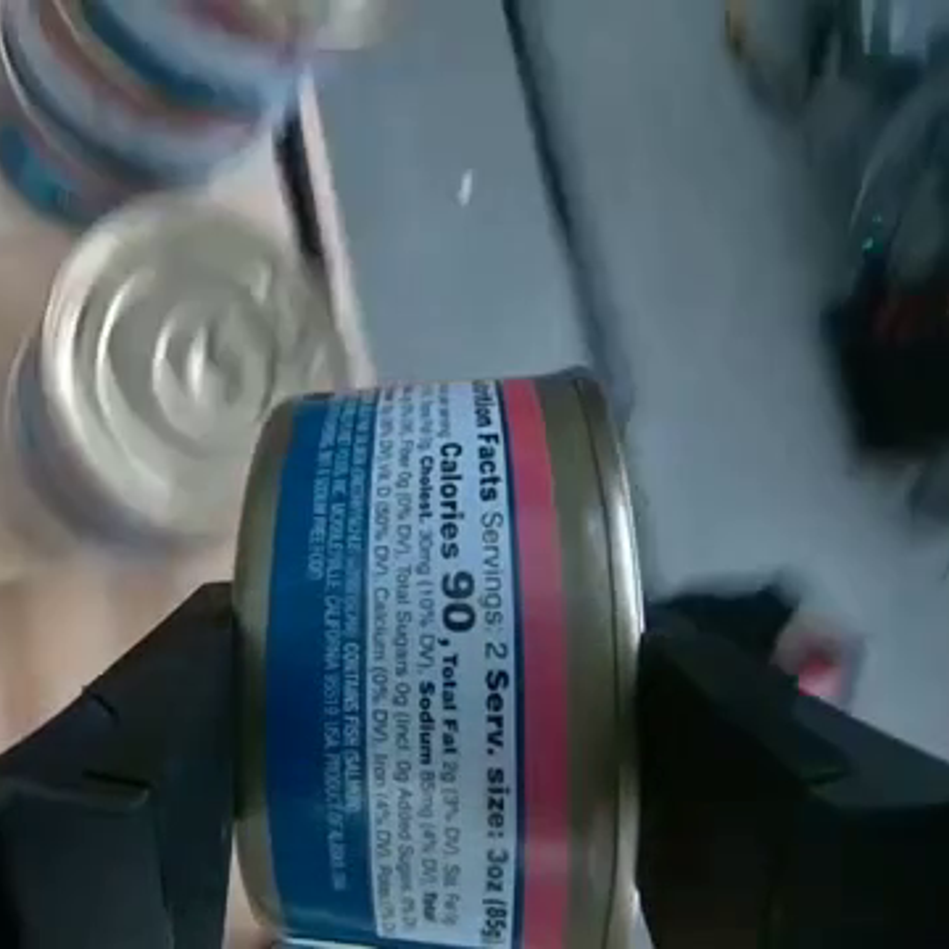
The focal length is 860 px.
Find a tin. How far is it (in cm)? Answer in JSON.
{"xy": [444, 657], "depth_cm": 8.7}
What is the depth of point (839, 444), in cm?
230.6
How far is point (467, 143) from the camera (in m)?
1.75
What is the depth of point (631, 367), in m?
1.88
